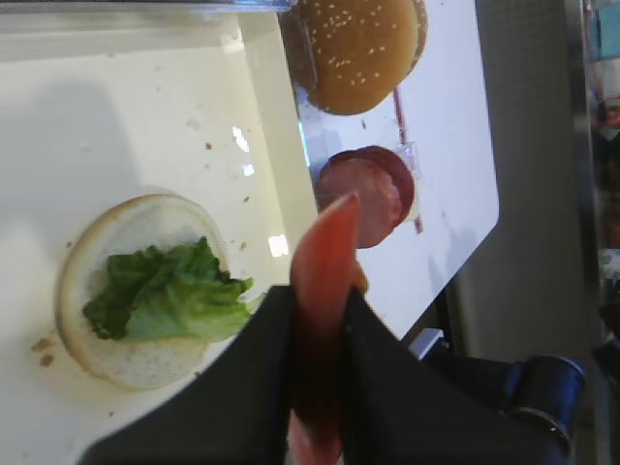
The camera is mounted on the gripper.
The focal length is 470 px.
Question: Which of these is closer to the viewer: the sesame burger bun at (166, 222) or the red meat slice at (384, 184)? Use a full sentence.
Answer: Between the sesame burger bun at (166, 222) and the red meat slice at (384, 184), the one closer to the camera is the sesame burger bun.

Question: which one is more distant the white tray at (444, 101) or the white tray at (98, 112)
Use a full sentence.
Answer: Of the white tray at (444, 101) and the white tray at (98, 112), the camera is farther from the white tray at (444, 101).

